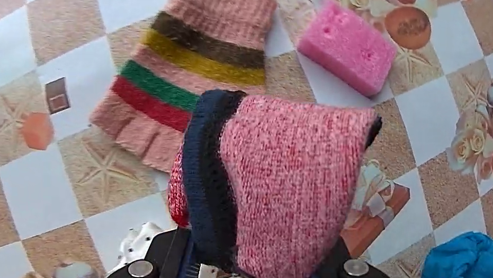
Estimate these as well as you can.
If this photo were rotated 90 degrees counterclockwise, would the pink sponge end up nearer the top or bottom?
Top.
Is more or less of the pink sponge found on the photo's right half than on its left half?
More.
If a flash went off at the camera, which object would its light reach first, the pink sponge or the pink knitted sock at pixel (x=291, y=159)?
The pink knitted sock.
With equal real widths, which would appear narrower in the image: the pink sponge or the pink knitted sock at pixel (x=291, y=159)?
The pink sponge.
